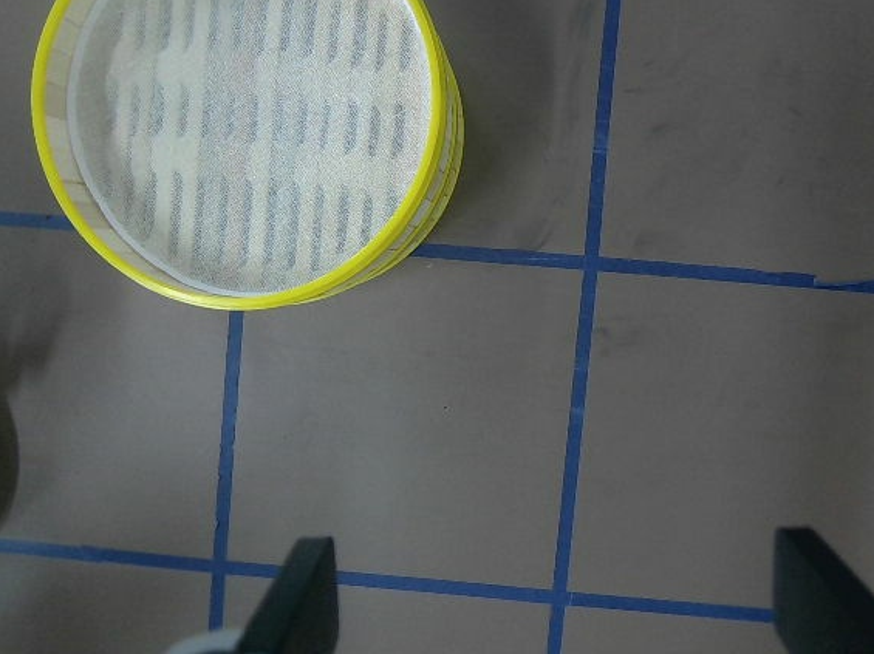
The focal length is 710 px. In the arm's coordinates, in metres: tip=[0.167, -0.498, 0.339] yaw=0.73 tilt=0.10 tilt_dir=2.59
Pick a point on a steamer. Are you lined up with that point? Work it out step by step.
Steamer: at (245, 122)
Spot straight below the gripper: (528, 366)
Error right in the picture ≈ -0.161 m
Error up in the picture ≈ 0.152 m
Picture right, in the arm's axes = (cos(yaw), sin(yaw)) = (cos(0.73), sin(0.73)) = (0.745, 0.667)
Picture up, in the arm's axes = (-sin(yaw), cos(yaw)) = (-0.667, 0.745)
Move = error right × picture right + error up × picture up = -0.161 × (0.745, 0.667) + 0.152 × (-0.667, 0.745) = (-0.221, 0.006) m
Target = tip + move = (0.167, -0.498) + (-0.221, 0.006) = (-0.054, -0.492) m
Distance to move = √((-0.221)² + 0.006²) = 0.221 m
Lined up (within 0.02 m)? 0.221 ≥ 0.02, so no
